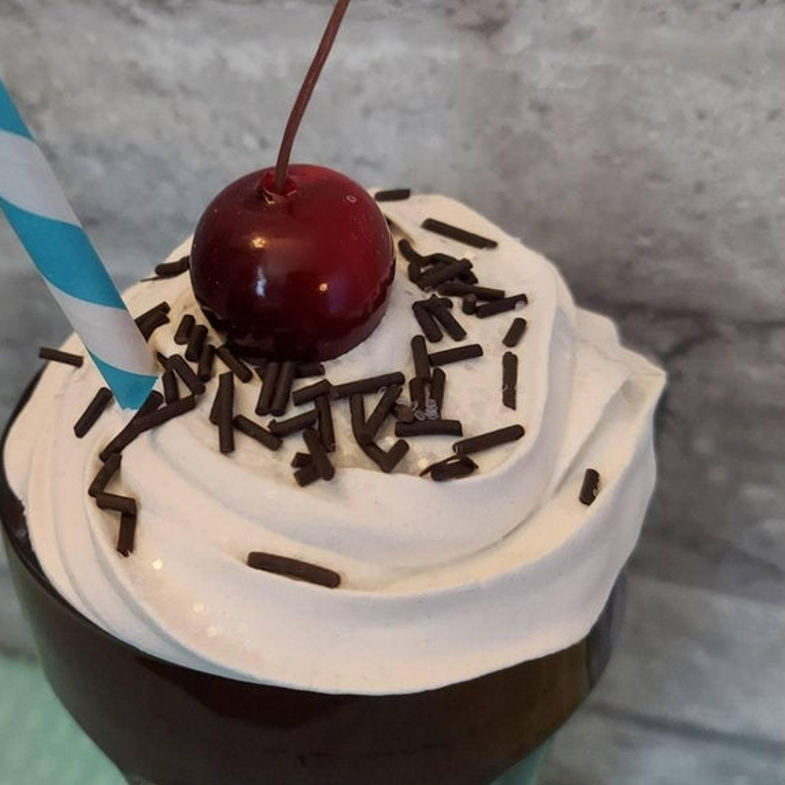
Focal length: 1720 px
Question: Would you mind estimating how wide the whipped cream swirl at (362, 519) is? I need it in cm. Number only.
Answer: 7.5

